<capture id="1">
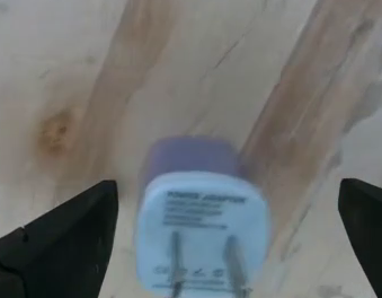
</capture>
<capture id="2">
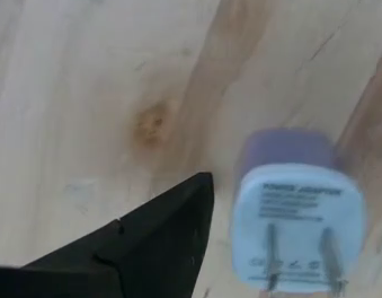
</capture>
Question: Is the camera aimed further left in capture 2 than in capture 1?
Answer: yes

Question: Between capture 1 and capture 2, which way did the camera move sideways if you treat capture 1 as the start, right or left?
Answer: left

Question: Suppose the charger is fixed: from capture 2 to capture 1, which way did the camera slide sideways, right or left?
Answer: right

